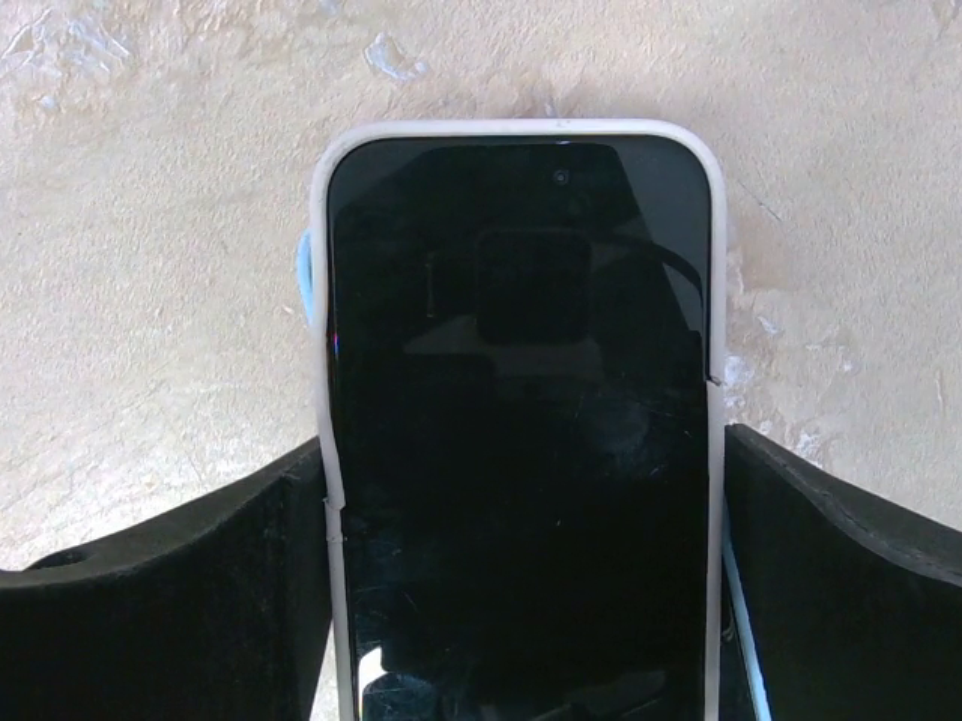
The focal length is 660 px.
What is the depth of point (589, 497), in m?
0.123
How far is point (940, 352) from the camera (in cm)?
17.9
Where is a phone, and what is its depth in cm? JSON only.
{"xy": [519, 248], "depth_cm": 11.7}
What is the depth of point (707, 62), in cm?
16.8
